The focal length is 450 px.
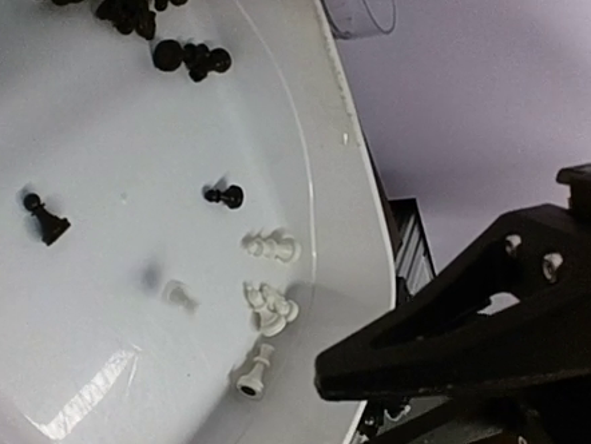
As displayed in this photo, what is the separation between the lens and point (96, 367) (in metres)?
0.205

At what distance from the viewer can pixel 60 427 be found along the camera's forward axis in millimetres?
182

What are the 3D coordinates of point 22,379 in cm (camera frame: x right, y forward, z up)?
(-12.4, 17.0, -6.9)

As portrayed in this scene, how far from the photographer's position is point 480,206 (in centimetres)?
57.2

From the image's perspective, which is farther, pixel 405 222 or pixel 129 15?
pixel 405 222

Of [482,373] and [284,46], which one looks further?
[284,46]

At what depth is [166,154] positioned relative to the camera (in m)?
0.258

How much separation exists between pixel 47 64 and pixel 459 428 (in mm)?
235

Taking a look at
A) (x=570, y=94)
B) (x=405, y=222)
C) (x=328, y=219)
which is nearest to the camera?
(x=328, y=219)

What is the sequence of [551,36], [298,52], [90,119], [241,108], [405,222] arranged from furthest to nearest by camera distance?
[405,222]
[551,36]
[241,108]
[298,52]
[90,119]

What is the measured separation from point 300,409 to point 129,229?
0.157 m

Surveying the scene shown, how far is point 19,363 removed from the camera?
17.0 centimetres

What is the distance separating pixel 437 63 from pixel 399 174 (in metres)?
0.169

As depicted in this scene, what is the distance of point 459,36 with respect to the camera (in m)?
0.445

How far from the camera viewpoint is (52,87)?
0.195m

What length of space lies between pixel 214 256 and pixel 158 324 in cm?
6.2

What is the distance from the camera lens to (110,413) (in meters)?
0.206

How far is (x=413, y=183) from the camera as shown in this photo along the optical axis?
1.948 ft

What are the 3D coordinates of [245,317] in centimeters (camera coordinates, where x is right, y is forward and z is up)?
(-3.5, 30.4, -6.5)

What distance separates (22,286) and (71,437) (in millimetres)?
76

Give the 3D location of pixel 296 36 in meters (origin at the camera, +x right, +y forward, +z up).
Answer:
(-0.001, 0.278, 0.121)

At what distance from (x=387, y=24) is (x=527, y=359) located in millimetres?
343

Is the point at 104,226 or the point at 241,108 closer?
the point at 104,226
